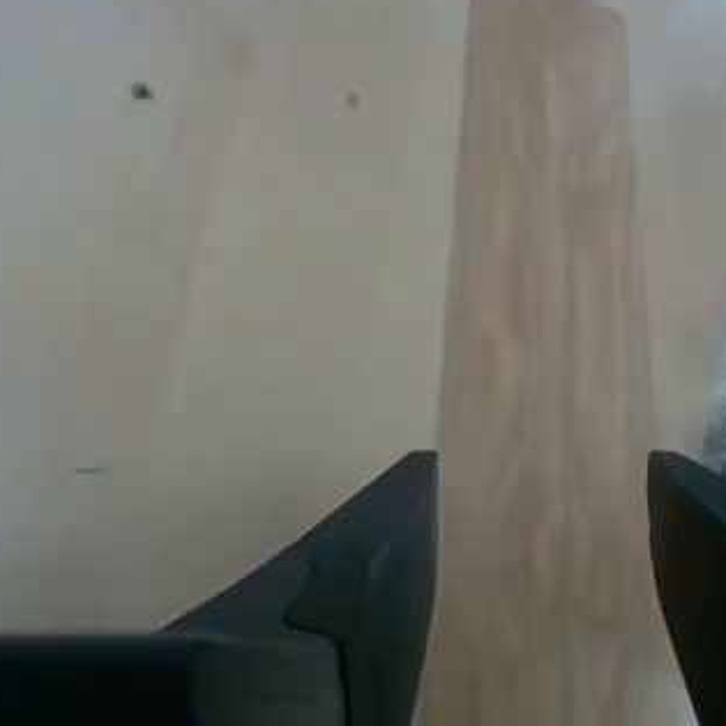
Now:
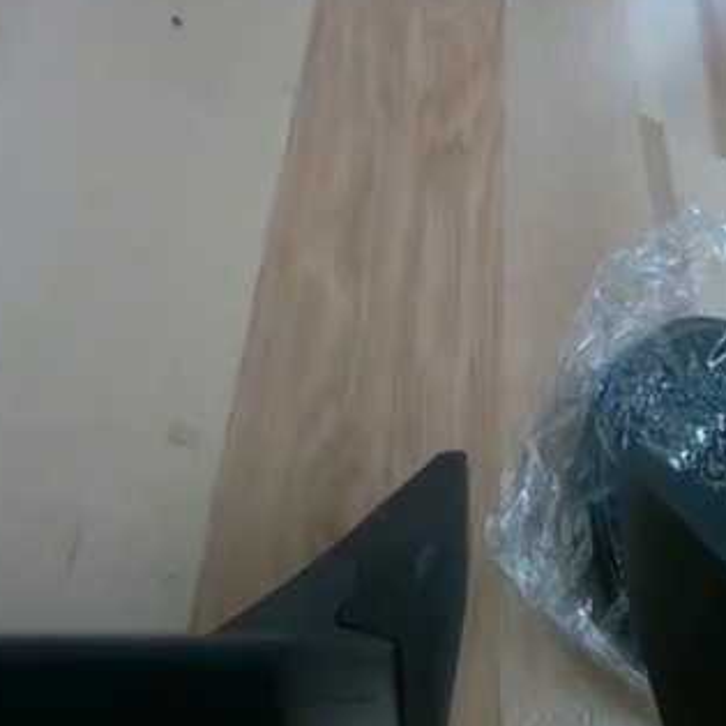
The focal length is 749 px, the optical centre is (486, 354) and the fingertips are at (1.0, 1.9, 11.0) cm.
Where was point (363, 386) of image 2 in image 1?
[536, 434]
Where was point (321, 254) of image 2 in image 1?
[492, 310]
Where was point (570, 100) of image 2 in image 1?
[693, 136]
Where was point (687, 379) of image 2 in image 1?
out of view
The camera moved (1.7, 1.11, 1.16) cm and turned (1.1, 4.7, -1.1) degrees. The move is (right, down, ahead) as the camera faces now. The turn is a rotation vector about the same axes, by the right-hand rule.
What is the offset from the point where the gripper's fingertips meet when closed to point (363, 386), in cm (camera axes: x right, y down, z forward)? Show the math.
Same point in image 1: (536, 434)
Lens distortion: small
Without the rotation = (536, 434) rotated by (-1.1, -4.7, 1.1) degrees = (473, 449)
Parallax in x = 473 - 363 = 110 px
Pixels from centre = 473 - 486 = -13 px
Depth = (focal length * move right - pixels from centre * move ahead) / parallax = (749 * 1.7 - (-13) * 1.16) / 110 = (1273.3 - (-15.08)) / 110 = 1288.38 / 110 = 11.7 cm
Right of the camera = (x - centre x) * depth / focal length = (363 - 486) * 11.7 / 749 = -1.9 cm
Down from the camera = (y - centre y) * depth / focal length = (386 - 354) * 11.7 / 749 = 0.5 cm
Offset = (right, down, depth) - fingertips = (-1.9, 0.5, 11.7) - (1.0, 1.9, 11.0) = (-2.9, -1.4, 0.7) cm
Would the fingertips close on that exact spot? maybe
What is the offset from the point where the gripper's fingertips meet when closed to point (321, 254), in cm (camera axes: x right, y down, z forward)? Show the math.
Same point in image 1: (492, 310)
Lens distortion: small
Without the rotation = (492, 310) rotated by (-1.1, -4.7, 1.1) degrees = (431, 324)
Parallax in x = 431 - 321 = 110 px
Pixels from centre = 431 - 486 = -55 px
Depth = (focal length * move right - pixels from centre * move ahead) / parallax = (749 * 1.7 - (-55) * 1.16) / 110 = (1273.3 - (-63.8)) / 110 = 1337.1 / 110 = 12.2 cm
Right of the camera = (x - centre x) * depth / focal length = (321 - 486) * 12.2 / 749 = -2.7 cm
Down from the camera = (y - centre y) * depth / focal length = (254 - 354) * 12.2 / 749 = -1.6 cm
Offset = (right, down, depth) - fingertips = (-2.7, -1.6, 12.2) - (1.0, 1.9, 11.0) = (-3.7, -3.5, 1.2) cm
Would the fingertips close on that exact spot? no
